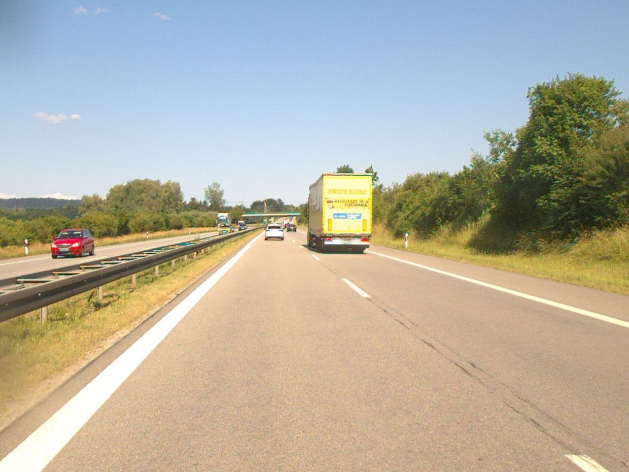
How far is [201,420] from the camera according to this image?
632cm

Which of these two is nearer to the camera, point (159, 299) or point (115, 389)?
point (115, 389)

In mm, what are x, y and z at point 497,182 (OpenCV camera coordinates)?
(10050, -2796, 45290)

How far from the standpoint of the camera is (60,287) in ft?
37.9

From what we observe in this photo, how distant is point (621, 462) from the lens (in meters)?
5.42

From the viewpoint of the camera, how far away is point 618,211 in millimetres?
32073

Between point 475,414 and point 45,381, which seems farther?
point 45,381

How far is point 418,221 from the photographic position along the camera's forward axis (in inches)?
2731

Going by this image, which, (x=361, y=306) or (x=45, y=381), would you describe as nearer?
(x=45, y=381)

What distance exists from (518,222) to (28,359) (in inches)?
1521

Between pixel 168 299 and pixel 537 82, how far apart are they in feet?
84.3

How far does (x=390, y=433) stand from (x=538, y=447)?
3.45ft

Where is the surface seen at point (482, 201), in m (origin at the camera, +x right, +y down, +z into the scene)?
(11.11, -2.21, 54.68)

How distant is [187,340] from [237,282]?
32.6ft

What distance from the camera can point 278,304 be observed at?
50.5 ft

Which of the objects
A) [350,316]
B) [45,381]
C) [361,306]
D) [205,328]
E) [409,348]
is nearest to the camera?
[45,381]

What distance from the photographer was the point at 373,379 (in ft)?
26.7

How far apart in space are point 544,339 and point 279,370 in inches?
169

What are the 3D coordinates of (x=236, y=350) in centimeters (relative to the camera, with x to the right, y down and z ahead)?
(-94, 130, 981)

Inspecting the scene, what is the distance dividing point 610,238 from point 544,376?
2286 centimetres

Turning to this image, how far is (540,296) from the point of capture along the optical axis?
17512mm

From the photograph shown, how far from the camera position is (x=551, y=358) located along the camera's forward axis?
31.6 ft

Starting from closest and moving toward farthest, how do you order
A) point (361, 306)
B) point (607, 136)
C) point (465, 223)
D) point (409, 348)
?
point (409, 348) → point (361, 306) → point (607, 136) → point (465, 223)
